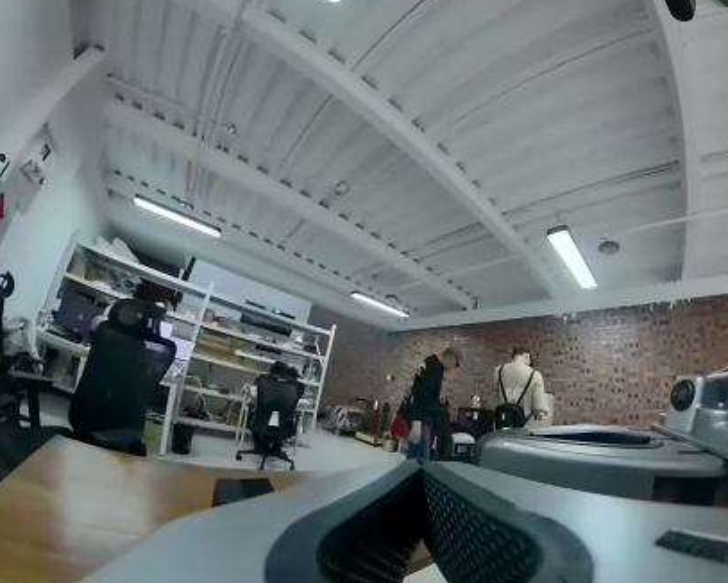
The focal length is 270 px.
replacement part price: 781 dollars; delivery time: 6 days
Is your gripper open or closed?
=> I can't tell for sure from this view, though there is a gap between the dark textured pads in front of me.
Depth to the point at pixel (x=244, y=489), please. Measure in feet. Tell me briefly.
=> That's 1.6 feet.
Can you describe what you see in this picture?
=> I see a workshop or office space with a white beamed ceiling, a brick wall at the back, two people standing, black office chairs and cluttered white shelves, with grey gripper parts close to the camera.
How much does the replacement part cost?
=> 781 dollars
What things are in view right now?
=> I can see office chairs, white shelves, ceiling lights, a brick wall, two people and a wooden surface.
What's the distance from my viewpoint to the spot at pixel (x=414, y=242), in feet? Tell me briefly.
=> Depth: 11.1 feet.
